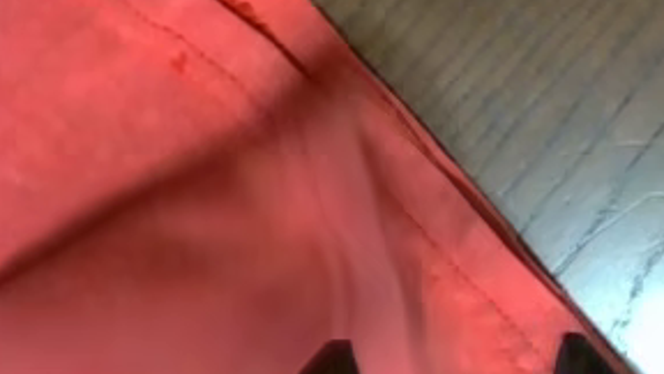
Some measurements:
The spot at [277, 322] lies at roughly 19.3 centimeters from the camera.
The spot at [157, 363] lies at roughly 20.2 centimeters from the camera.
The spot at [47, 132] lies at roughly 18.6 centimeters from the camera.
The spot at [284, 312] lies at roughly 19.1 centimeters from the camera.
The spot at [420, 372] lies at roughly 18.9 centimeters from the camera.
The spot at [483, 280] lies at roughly 17.9 centimeters from the camera.
